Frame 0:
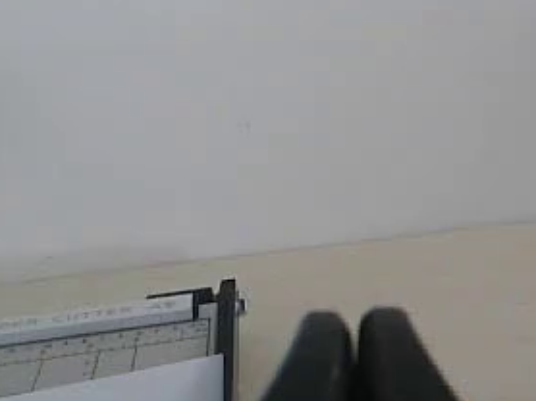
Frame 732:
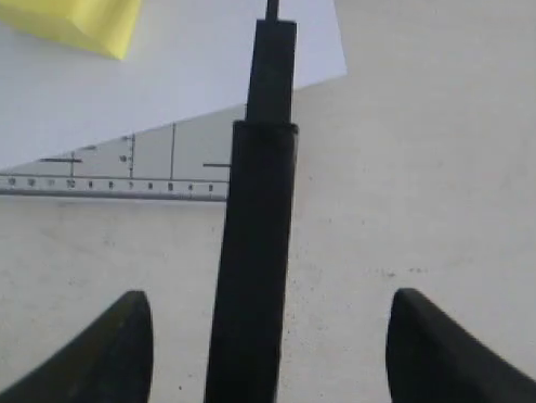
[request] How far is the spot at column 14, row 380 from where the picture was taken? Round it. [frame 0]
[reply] 52 cm.
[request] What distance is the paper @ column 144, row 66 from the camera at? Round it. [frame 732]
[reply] 27 cm.
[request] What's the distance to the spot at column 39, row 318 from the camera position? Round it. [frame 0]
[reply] 57 cm.
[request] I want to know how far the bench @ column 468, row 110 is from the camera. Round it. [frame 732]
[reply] 29 cm.
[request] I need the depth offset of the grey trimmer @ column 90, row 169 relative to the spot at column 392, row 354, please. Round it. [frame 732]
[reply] 15 cm.
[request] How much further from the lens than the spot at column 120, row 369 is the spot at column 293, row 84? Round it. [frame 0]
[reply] 13 cm.
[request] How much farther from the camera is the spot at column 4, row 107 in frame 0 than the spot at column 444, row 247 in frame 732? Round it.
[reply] 37 cm.
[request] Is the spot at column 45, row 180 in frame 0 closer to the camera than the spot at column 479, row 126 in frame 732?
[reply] No.
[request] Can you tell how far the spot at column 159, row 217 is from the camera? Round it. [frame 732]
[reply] 30 cm.
